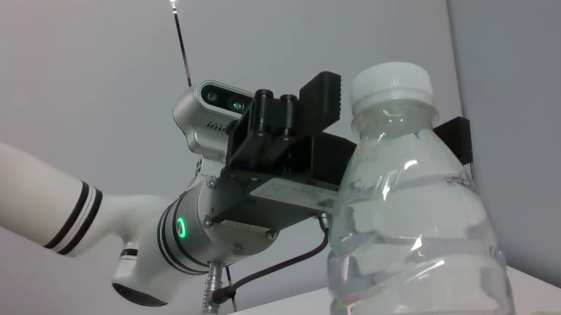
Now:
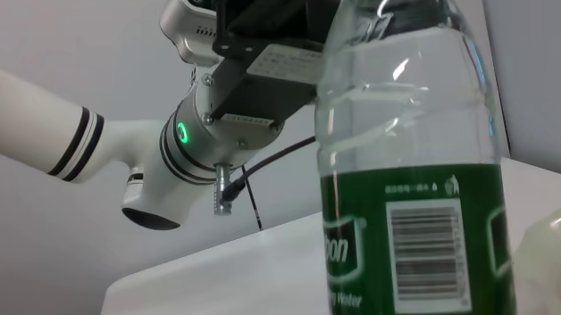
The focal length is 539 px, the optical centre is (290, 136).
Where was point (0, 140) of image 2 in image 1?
[2, 212]
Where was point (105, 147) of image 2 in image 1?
[102, 222]
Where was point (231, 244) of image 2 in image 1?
out of view
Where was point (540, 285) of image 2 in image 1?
out of view
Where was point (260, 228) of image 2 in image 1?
[243, 306]
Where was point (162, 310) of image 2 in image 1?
out of view
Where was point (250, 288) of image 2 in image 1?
out of view
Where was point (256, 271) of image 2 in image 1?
out of view
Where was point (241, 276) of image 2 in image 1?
out of view
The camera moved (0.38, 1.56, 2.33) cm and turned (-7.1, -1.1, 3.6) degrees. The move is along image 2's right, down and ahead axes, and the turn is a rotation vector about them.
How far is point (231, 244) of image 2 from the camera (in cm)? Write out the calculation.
Same point in image 1: out of view, so can't triangulate
Depth by eye ~ 74.9 cm
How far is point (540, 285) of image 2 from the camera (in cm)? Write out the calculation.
Same point in image 1: out of view, so can't triangulate
Depth by eye ~ 40.1 cm
